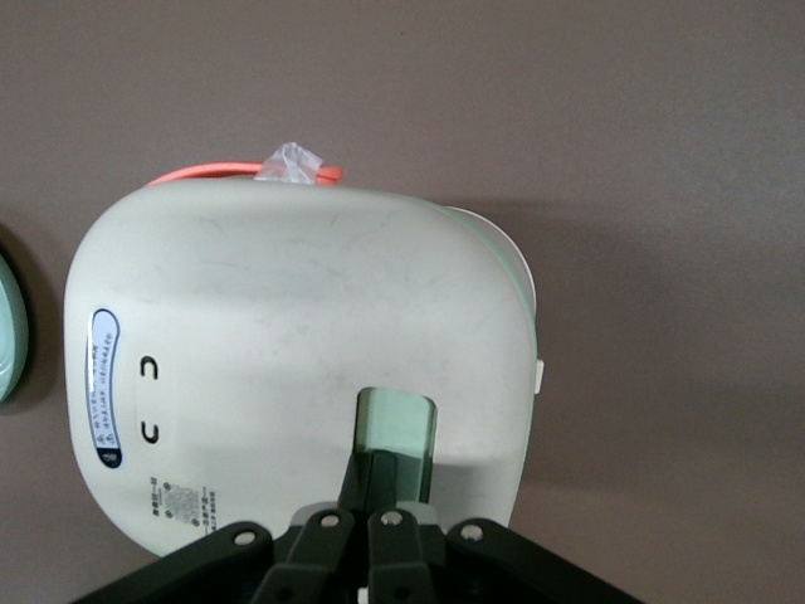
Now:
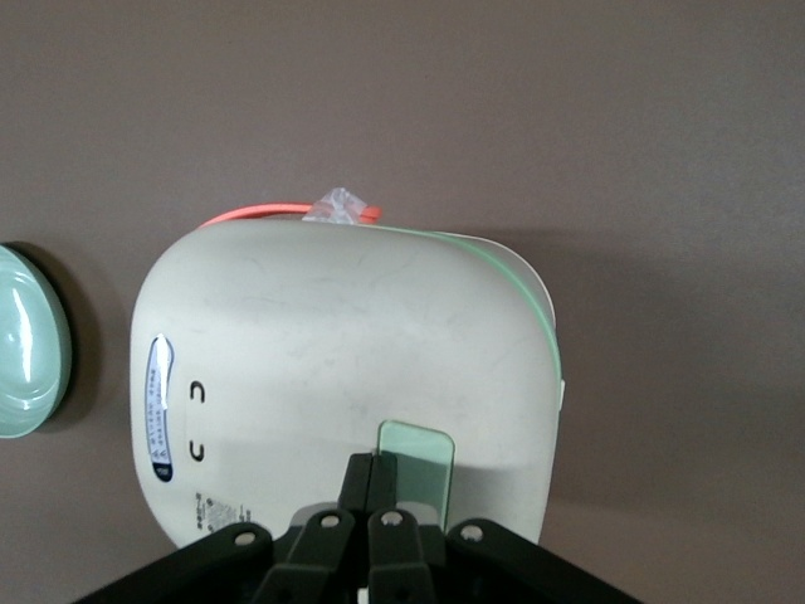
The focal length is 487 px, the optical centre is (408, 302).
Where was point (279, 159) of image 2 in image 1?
[245, 121]
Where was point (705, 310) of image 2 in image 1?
[693, 287]
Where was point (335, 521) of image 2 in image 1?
on the gripper
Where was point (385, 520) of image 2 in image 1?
on the gripper
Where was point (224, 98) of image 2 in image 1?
[184, 54]
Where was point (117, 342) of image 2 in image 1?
hidden
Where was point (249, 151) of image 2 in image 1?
[212, 113]
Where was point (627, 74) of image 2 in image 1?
[618, 31]
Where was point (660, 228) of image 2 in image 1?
[649, 200]
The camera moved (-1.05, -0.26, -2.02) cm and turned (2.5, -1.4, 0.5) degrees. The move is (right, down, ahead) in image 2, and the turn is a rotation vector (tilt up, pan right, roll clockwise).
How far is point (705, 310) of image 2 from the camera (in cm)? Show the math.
Same point in image 1: (693, 287)
Lens distortion: small
Corrected for the turn = (693, 287) rotated by (-2.5, 1.4, -0.5) degrees = (709, 306)
Disparity in x = 709 − 705 = 4 px, too small to triangulate
Depth ≈ 30.0 cm
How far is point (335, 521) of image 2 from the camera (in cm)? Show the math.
Same point in image 1: it moves with the camera, so can't triangulate
Depth ≈ 10.9 cm
